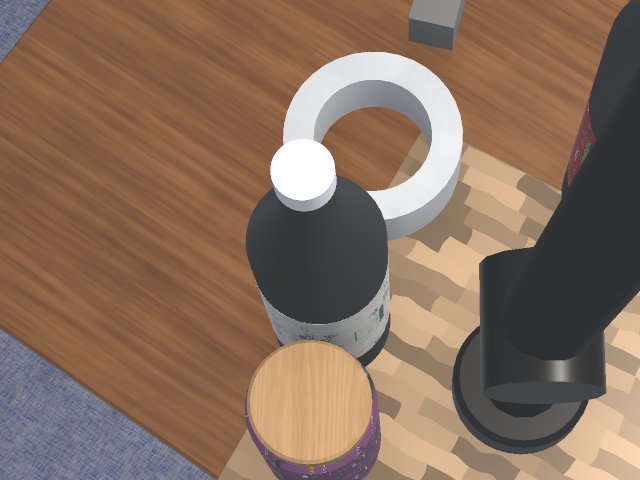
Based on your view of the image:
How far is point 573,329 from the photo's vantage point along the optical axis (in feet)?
2.304

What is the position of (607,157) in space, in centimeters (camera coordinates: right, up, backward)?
(10.1, 2.9, -53.4)

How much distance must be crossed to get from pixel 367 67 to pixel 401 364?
0.194 m

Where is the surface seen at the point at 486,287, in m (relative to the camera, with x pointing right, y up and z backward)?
(0.088, -0.025, -0.801)

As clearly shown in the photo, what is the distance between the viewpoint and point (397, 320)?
38.91 inches

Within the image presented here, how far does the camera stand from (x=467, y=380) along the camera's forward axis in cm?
93.9

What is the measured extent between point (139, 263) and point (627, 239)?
502 millimetres

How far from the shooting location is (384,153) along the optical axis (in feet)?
3.355

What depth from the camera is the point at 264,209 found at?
0.794 meters

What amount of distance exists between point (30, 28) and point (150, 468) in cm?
66.9

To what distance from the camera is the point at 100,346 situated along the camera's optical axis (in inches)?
39.18

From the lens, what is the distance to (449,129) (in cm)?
97.3

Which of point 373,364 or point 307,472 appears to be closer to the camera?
point 307,472

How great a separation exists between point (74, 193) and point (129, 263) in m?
0.063

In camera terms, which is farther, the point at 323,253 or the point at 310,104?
the point at 310,104

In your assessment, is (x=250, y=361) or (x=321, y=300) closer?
(x=321, y=300)

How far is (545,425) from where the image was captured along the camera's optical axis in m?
0.929

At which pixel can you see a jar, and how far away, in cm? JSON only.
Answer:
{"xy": [314, 413], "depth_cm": 84.0}
